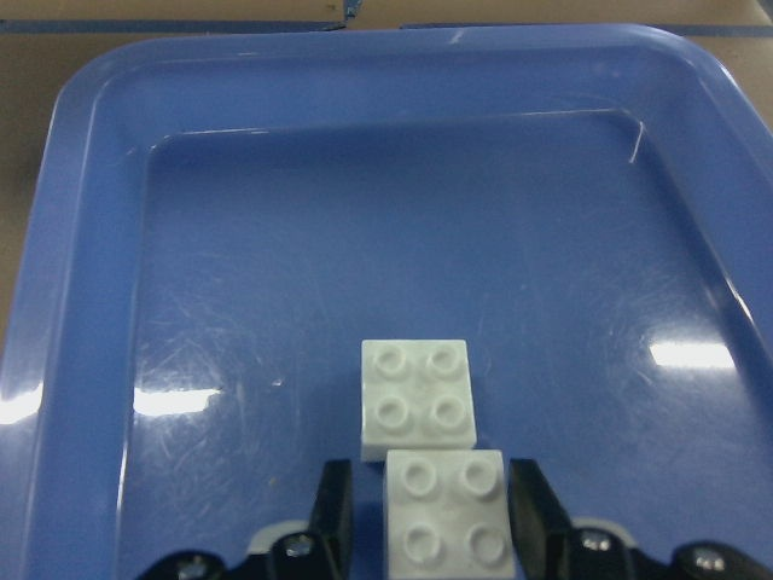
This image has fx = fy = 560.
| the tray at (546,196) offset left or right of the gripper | right: 5.2 cm |
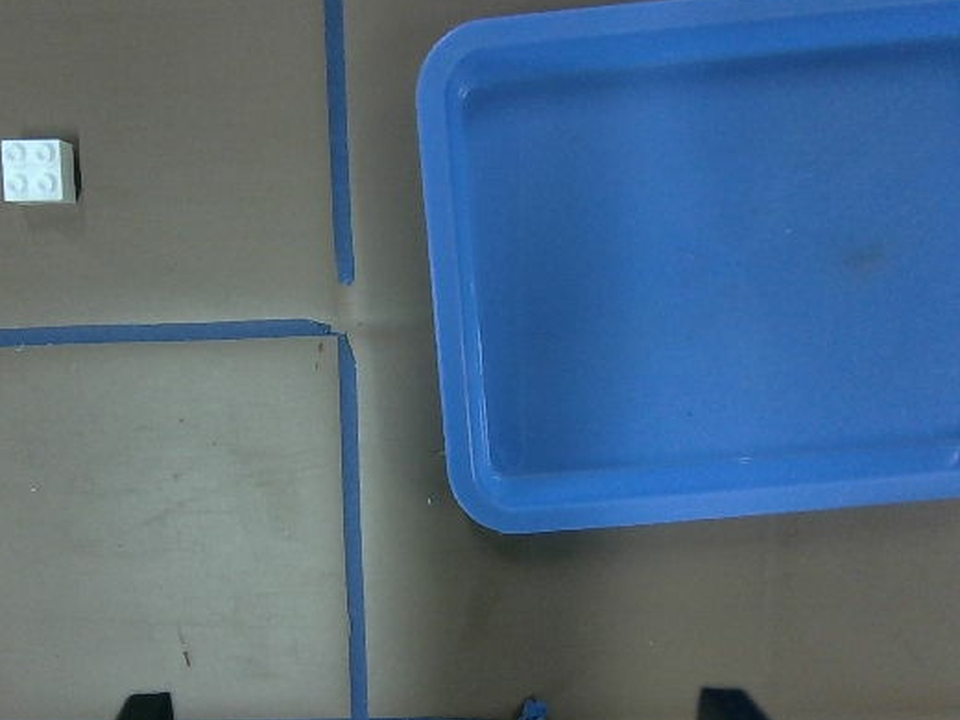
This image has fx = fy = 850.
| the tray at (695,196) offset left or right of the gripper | right: 16.1 cm |
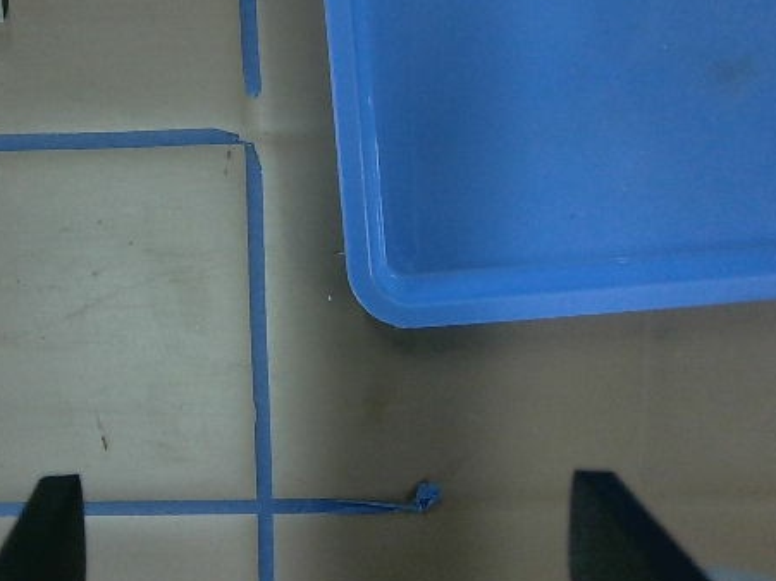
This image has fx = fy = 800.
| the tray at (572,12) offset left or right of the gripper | right: 16.4 cm |
